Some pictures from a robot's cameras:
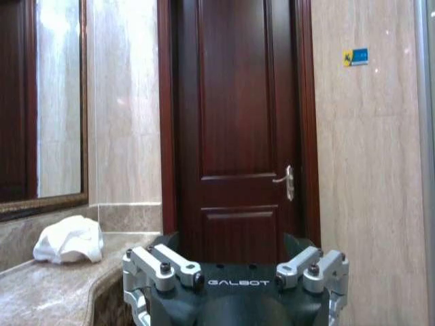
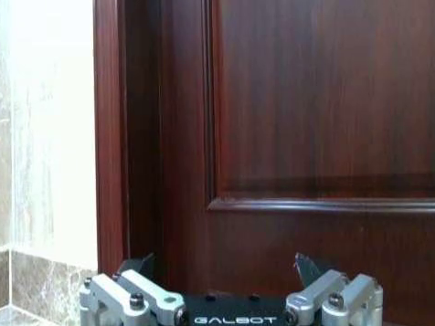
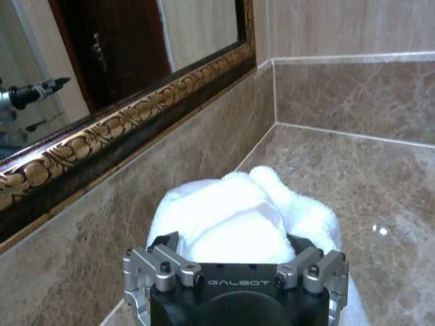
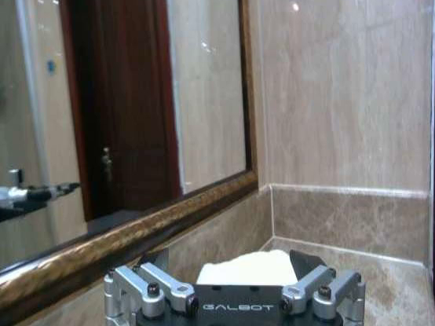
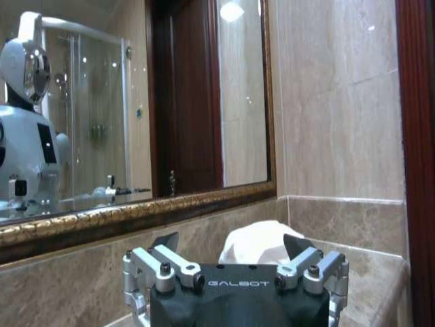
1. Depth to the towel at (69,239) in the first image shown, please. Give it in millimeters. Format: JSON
{"answer_mm": 781}
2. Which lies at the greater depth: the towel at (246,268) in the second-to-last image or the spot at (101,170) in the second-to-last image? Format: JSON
{"answer": "spot at (101,170) in the second-to-last image"}
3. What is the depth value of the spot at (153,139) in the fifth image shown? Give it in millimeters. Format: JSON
{"answer_mm": 1644}
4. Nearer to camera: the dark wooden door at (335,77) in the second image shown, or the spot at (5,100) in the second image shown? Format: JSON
{"answer": "dark wooden door at (335,77) in the second image shown"}
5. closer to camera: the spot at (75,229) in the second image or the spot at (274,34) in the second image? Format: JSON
{"answer": "spot at (274,34) in the second image"}
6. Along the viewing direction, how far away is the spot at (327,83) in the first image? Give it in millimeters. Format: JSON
{"answer_mm": 1152}
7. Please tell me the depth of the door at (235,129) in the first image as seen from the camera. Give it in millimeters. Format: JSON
{"answer_mm": 1280}
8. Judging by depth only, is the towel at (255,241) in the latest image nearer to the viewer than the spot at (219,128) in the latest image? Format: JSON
{"answer": true}
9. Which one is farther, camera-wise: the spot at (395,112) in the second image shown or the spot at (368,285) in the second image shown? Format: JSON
{"answer": "spot at (395,112) in the second image shown"}
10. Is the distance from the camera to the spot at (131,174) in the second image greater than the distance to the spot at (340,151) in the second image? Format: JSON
{"answer": true}
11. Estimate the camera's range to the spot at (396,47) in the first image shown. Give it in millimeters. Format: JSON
{"answer_mm": 1126}
